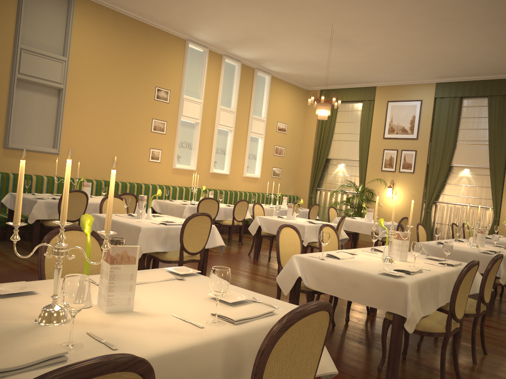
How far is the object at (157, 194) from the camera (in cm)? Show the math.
Edges: (159, 188), (146, 218)
Actual size ≈ 38.9 cm
Apparent size = √((159 − 146)² + (218 − 188)²) = 33 px
Focal length ≈ 440 px
Depth = focal length × actual size ÷ apparent size = 440 × 38.9 ÷ 33 = 518.7 cm
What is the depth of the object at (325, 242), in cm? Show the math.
Edges: (326, 231), (320, 259)
Actual size ≈ 24.3 cm
Apparent size = √((326 − 320)² + (259 − 231)²) = 29 px
Depth = focal length × actual size ÷ apparent size = 440 × 24.3 ÷ 29 = 368.7 cm
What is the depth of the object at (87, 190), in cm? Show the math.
Edges: (91, 182), (89, 198)
Actual size ≈ 26.3 cm
Apparent size = √((91 − 89)² + (198 − 182)²) = 16 px
Depth = focal length × actual size ÷ apparent size = 440 × 26.3 ÷ 16 = 723.2 cm
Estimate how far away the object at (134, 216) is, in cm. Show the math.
Edges: (127, 215), (147, 215)
Actual size ≈ 25.4 cm
Apparent size = 147 − 127 = 20 px
Depth = focal length × actual size ÷ apparent size = 440 × 25.4 ÷ 20 = 558.8 cm
